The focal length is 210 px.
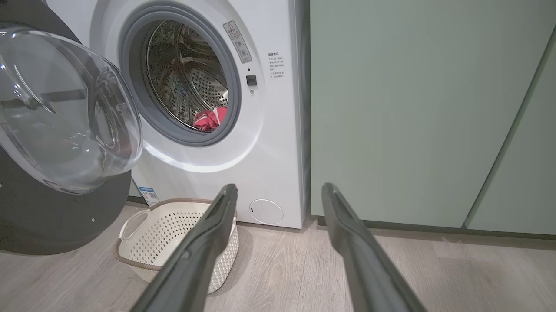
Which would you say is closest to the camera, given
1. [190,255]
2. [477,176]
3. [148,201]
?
[190,255]

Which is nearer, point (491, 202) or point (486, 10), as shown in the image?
point (486, 10)

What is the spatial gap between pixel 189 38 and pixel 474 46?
73.8cm

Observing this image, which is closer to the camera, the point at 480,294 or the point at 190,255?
the point at 190,255

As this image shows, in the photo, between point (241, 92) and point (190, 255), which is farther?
point (241, 92)

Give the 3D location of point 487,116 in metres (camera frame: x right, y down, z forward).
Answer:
(0.440, -0.124, 0.429)

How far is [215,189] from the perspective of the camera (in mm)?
710

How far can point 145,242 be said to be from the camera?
2.176 ft

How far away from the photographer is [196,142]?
647mm

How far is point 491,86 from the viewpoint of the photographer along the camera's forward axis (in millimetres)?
399

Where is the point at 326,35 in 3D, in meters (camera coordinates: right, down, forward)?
(0.095, -0.276, 0.414)

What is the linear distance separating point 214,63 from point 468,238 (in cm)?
101.7

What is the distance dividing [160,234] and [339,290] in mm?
595

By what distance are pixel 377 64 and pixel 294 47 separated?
0.171 metres

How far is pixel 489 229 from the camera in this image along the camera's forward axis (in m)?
0.574

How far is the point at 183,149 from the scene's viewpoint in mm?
674

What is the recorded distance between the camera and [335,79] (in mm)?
455

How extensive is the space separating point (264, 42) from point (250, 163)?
306 mm

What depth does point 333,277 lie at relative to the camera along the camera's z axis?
60.4 cm

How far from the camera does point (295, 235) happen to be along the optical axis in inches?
29.38

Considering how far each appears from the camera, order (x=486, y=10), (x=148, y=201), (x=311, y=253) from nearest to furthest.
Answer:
(x=486, y=10), (x=311, y=253), (x=148, y=201)

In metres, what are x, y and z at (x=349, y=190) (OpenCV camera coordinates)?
(0.202, 0.046, 0.606)

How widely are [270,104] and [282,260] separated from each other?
1.537 feet
